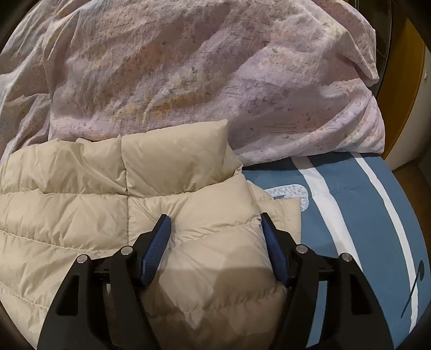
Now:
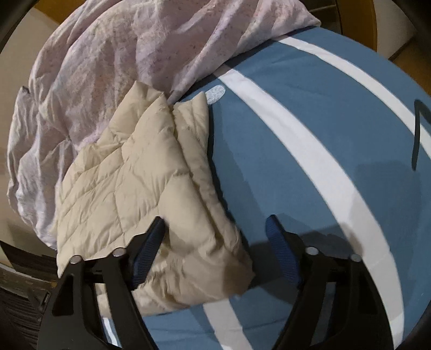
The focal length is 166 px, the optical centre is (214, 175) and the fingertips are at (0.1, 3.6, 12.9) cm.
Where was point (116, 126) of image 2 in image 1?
[137, 161]
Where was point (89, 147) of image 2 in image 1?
[68, 148]
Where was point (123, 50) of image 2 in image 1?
[235, 38]
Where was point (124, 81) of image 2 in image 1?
[193, 84]
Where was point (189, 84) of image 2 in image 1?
[270, 159]
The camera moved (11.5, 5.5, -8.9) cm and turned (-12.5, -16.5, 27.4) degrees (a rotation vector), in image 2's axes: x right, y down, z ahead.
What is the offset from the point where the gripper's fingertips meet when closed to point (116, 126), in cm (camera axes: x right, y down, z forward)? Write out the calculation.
Same point in image 1: (137, 161)
Lens distortion: too large to triangulate
Depth by eye: about 20.2 cm
Right of the camera: about -14.2 cm
Down from the camera: about -7.0 cm
From the fingertips = (right, down, depth) - fingertips = (-14.2, -7.0, 20.2) - (0.1, 3.6, 12.9) = (-14.3, -10.6, 7.3) cm
If I closed now, would that point be between the fingertips? no
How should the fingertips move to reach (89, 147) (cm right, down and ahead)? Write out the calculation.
Same point in image 1: (68, 148)
Lens distortion: too large to triangulate
Depth by eye: about 20.8 cm
Right of the camera: about -20.2 cm
Down from the camera: about -4.5 cm
From the fingertips = (right, down, depth) - fingertips = (-20.2, -4.5, 20.8) - (0.1, 3.6, 12.9) = (-20.3, -8.1, 7.9) cm
If I closed now, would that point be between the fingertips? no
